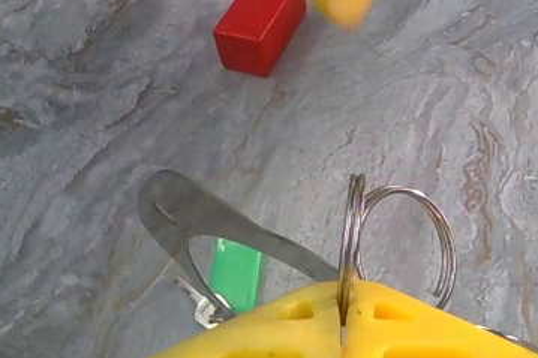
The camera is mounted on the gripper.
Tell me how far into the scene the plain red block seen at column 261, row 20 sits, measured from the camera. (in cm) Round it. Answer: approximately 33 cm
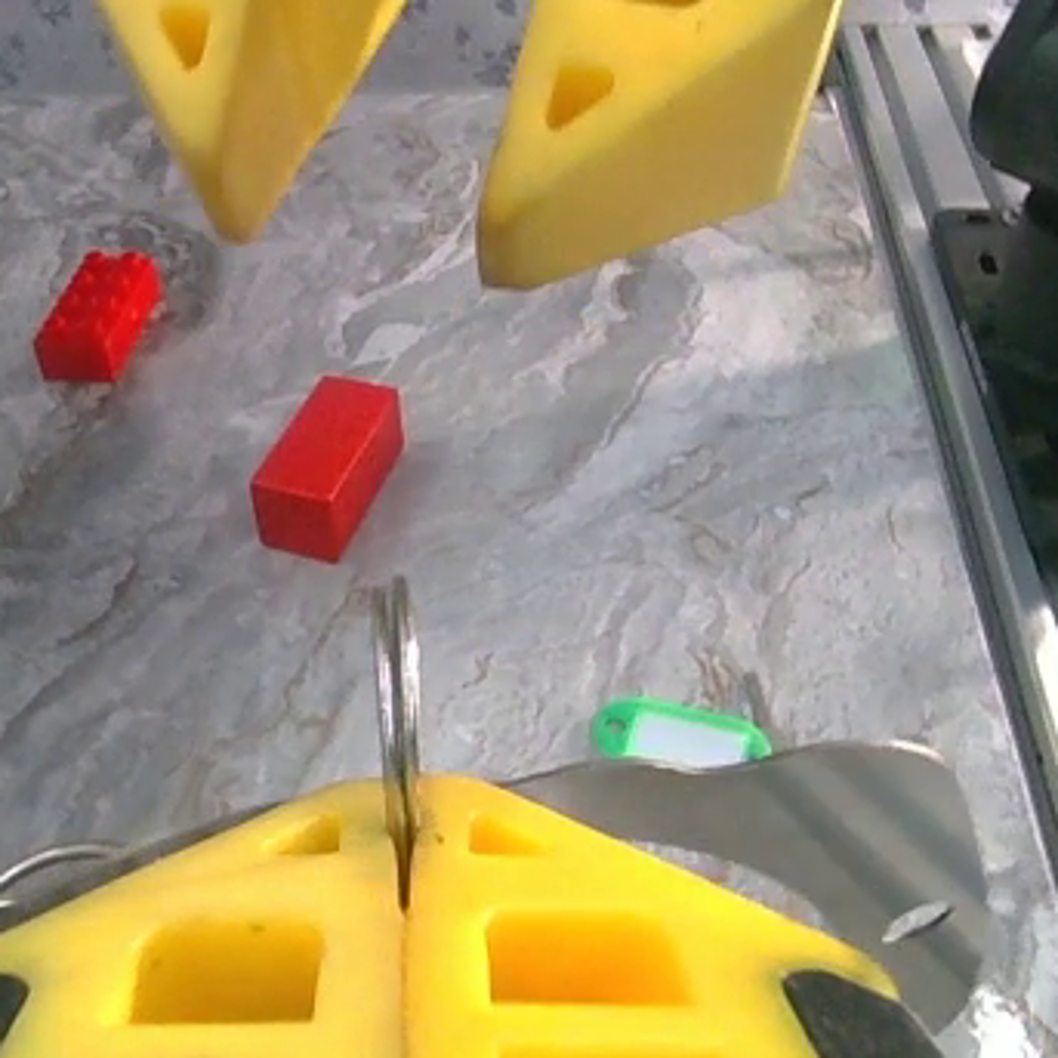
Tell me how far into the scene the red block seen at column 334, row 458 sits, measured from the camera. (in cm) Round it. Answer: approximately 40 cm
